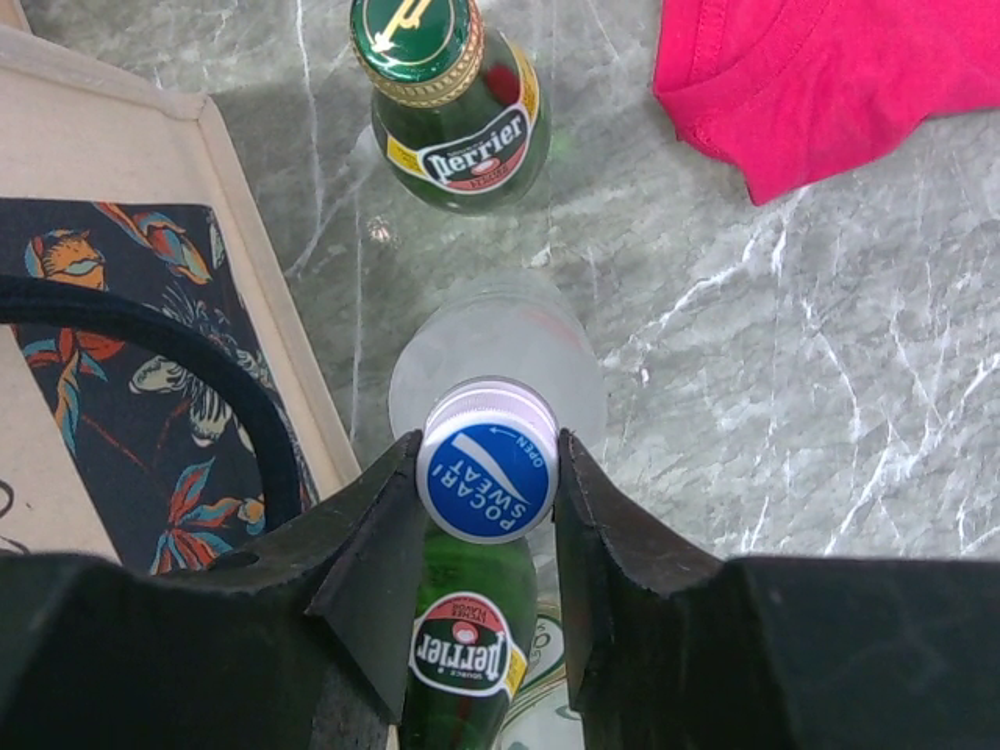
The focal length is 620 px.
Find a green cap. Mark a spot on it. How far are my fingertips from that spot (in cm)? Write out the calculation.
Where the fingertips would meet: pixel (489, 448), depth ≈ 14.9 cm
Green cap: pixel (417, 47), depth ≈ 12.6 cm
Forward = object depth - fingertip depth = 12.6 - 14.9 = -2.3 cm
Right of the fingertips ≈ -1.4 cm
Down from the fingertips ≈ -8.5 cm
Distance = sqrt(forward^2 + right^2 + down^2) = sqrt((-2.3)^2 + (-1.4)^2 + (-8.5)^2) = 8.9 cm
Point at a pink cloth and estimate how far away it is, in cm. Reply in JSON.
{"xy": [797, 92], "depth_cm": 28.3}
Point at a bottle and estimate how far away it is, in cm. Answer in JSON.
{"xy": [453, 69], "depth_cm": 13.0}
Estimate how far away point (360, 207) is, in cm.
31.6
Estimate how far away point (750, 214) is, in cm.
31.2
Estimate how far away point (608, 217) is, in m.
0.314
